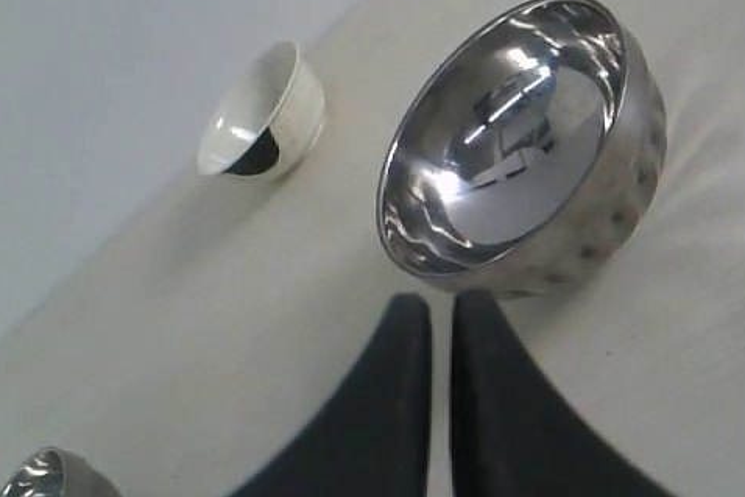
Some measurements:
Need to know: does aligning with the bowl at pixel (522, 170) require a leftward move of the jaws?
no
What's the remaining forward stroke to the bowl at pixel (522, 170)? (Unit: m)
0.211
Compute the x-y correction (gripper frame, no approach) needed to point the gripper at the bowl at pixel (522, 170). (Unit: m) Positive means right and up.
0.039, -0.058
